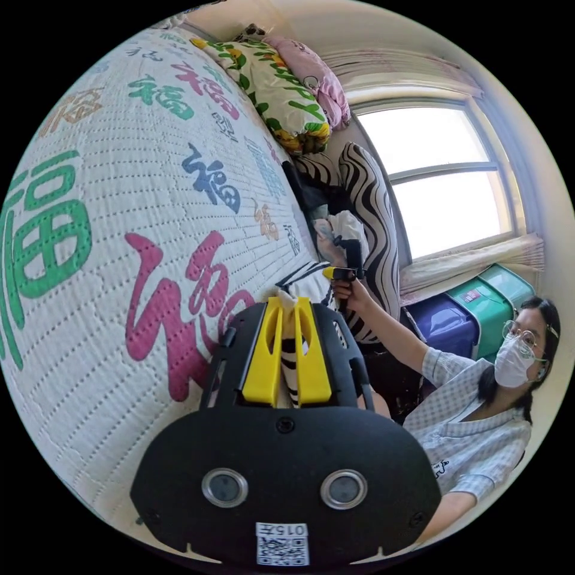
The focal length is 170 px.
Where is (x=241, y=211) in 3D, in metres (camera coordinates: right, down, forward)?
(-0.056, -0.095, 0.175)

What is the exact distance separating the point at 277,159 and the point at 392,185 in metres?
1.092

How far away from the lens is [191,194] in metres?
0.111

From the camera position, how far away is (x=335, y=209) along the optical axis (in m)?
0.579

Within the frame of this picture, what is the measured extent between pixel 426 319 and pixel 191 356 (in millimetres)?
1069

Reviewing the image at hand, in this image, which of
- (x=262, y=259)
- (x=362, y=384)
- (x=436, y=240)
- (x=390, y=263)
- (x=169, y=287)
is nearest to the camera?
(x=362, y=384)

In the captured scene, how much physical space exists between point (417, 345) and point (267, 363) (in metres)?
0.477

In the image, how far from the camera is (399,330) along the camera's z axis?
39.9 centimetres

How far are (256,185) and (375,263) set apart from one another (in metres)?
0.519

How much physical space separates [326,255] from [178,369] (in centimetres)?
49.8

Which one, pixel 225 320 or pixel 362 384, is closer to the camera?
pixel 362 384

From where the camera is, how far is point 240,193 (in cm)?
18.2

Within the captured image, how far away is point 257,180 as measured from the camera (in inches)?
9.36

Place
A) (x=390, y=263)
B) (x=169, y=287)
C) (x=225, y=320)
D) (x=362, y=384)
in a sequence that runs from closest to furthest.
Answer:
(x=362, y=384) → (x=169, y=287) → (x=225, y=320) → (x=390, y=263)

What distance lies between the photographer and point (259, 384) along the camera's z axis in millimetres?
65

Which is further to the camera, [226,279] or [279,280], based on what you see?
[279,280]

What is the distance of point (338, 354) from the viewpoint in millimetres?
77

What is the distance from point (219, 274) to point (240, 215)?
0.275ft

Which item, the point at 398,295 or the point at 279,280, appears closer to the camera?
the point at 279,280

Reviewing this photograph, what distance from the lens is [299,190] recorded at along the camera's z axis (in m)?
0.454

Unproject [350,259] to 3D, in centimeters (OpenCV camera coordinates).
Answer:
(17.6, -10.3, 47.5)

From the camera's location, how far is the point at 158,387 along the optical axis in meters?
0.062

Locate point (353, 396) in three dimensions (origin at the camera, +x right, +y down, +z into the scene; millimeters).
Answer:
(26, 42, 59)
